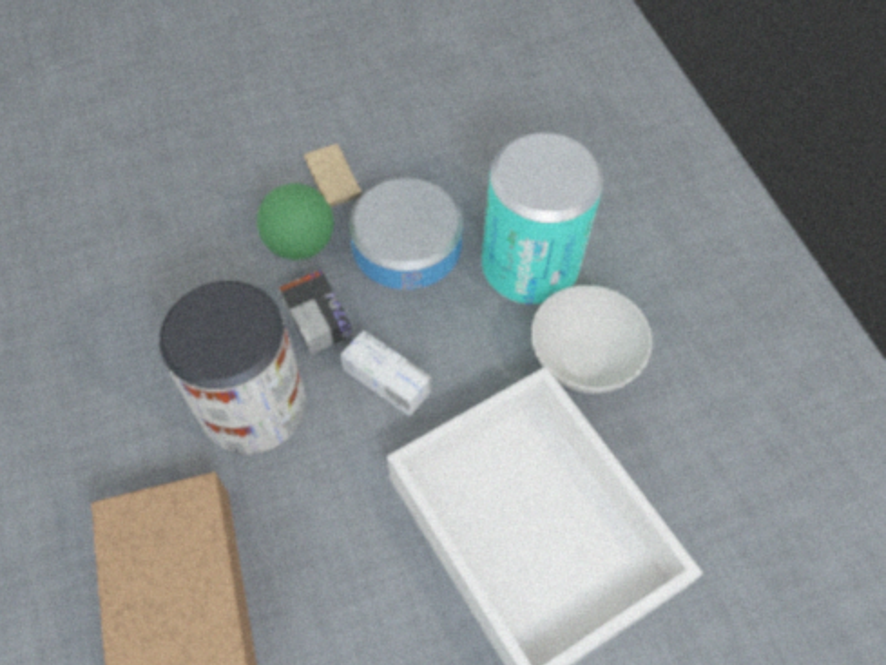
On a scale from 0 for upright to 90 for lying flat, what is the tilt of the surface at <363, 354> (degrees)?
89°
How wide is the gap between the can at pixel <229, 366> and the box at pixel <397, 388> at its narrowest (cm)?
3.1 cm
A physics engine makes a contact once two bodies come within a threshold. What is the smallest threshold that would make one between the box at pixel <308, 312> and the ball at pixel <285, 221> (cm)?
1.5 cm
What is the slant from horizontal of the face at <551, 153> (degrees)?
0°
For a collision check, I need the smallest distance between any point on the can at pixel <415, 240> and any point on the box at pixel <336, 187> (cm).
1.8 cm
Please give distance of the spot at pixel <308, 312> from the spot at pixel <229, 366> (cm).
12.8 cm
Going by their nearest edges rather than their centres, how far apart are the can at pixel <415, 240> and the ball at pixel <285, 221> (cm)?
1.2 cm
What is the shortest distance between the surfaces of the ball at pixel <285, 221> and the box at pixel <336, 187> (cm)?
1.7 cm
